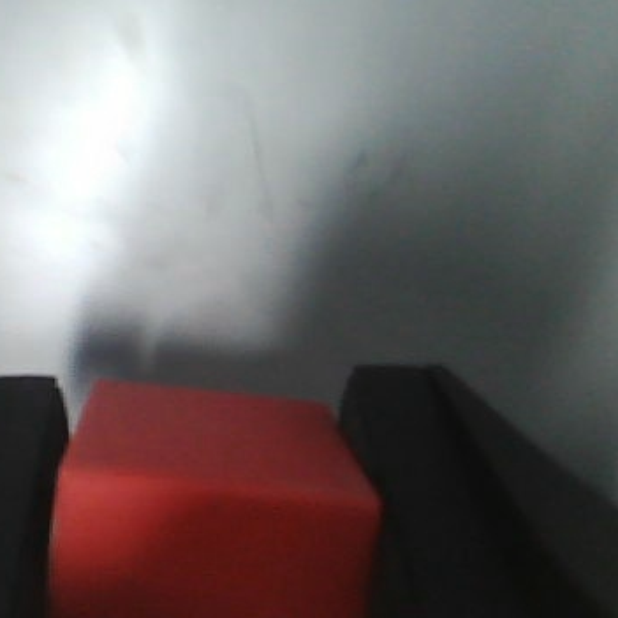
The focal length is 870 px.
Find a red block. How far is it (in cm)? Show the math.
Pixel: (215, 515)
Edges: (54, 511), (373, 538)
Apparent span = sqrt((373 - 54)^2 + (538 - 511)^2) = 320 px
Real span ≈ 3.3 cm
Distance from the camera = focal length * real span / apparent span = 870 * 3.3 / 320 = 9.0 cm
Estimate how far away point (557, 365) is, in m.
0.153
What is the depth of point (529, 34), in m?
0.153
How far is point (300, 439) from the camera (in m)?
0.105
